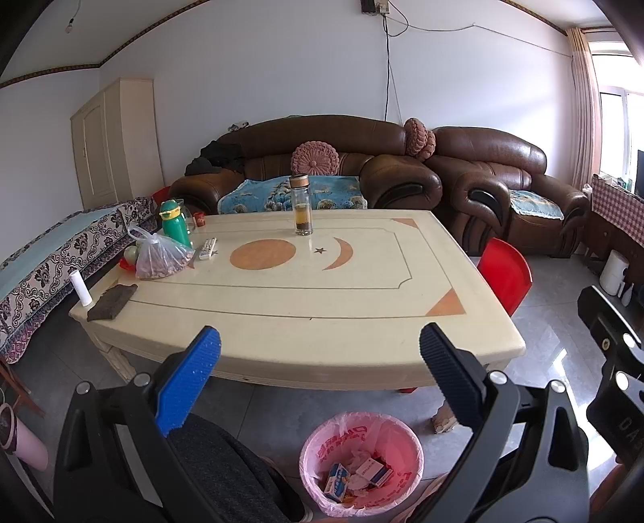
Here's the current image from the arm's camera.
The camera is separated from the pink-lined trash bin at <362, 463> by 50 centimeters.
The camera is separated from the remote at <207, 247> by 77 centimeters.
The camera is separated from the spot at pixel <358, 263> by 67 centimeters.
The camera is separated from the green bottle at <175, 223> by 70 centimeters.
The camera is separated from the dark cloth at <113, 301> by 53 centimeters.
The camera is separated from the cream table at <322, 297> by 55 centimeters.
